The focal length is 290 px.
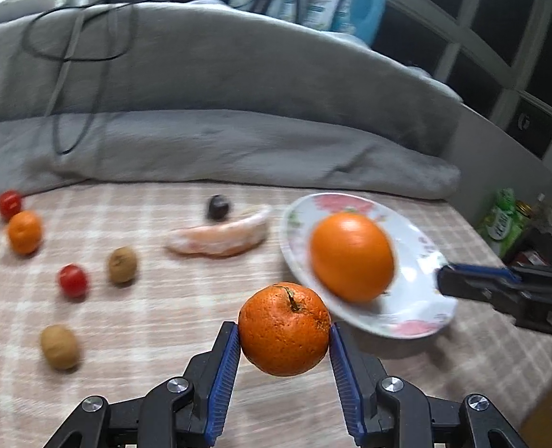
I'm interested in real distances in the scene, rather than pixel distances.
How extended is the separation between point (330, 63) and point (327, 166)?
0.140 meters

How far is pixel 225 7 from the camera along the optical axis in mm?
274

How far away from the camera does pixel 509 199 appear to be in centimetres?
60.7

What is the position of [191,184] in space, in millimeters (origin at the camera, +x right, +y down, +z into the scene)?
(-95, -45, 320)

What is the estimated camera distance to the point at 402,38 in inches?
42.19

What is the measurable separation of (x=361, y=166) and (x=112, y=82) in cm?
34.4

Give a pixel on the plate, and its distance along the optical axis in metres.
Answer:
[419, 314], 0.217 metres

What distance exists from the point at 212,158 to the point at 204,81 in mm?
95

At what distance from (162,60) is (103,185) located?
0.499ft

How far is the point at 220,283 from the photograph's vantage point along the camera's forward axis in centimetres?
22.2

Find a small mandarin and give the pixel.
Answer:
[24,233]

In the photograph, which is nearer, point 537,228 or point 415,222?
point 415,222

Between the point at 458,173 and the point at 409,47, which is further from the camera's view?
the point at 409,47

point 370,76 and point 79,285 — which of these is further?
point 370,76

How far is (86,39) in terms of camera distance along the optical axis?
0.219 m

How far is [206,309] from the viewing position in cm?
19.9

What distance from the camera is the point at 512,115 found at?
1408mm

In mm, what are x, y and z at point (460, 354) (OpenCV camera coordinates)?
(171, 116, 211)

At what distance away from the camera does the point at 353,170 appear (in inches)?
15.74
